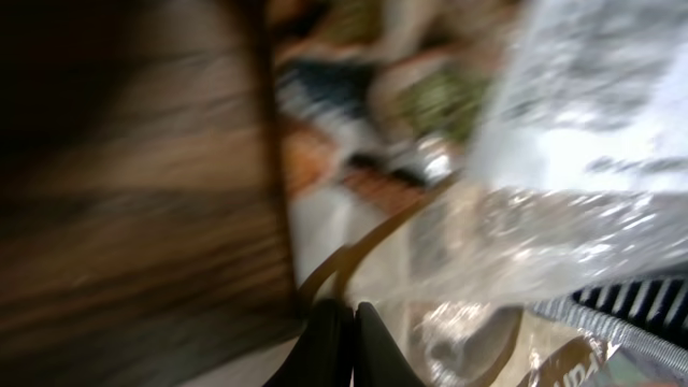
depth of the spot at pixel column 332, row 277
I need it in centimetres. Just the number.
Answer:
8.7
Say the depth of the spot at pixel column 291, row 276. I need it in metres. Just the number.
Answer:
0.078
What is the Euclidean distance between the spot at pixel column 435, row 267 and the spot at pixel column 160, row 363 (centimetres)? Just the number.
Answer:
7.6
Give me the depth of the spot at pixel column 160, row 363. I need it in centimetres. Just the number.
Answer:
6.6
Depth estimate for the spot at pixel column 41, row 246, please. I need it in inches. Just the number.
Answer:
1.8
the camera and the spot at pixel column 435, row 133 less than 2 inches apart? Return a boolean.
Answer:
False
